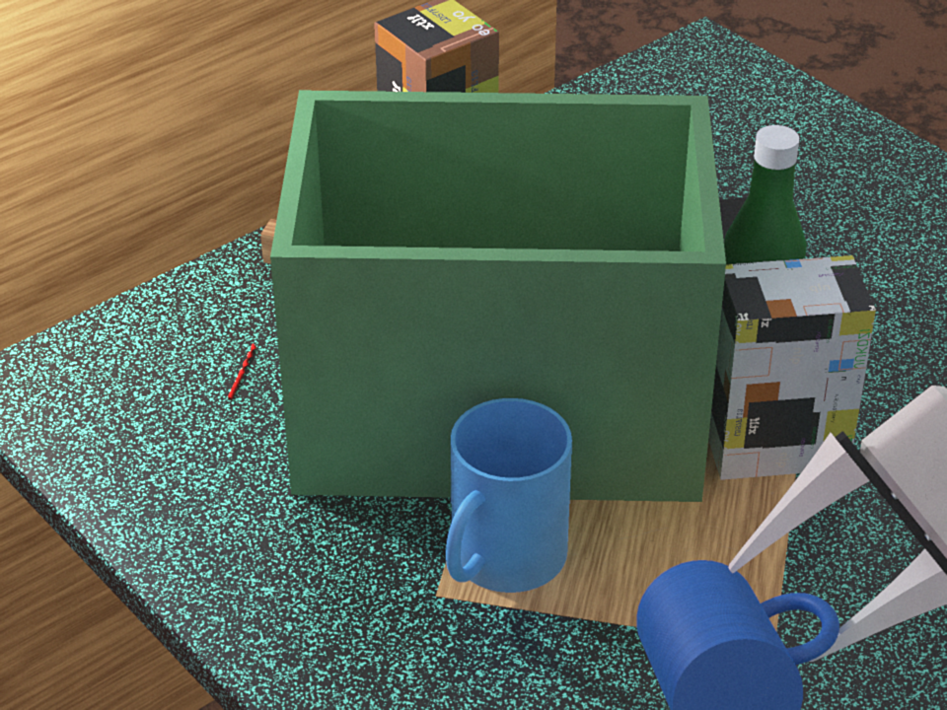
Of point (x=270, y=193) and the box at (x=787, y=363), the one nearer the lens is the box at (x=787, y=363).
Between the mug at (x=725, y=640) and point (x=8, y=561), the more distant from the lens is point (x=8, y=561).
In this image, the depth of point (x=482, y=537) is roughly 4.4 ft.
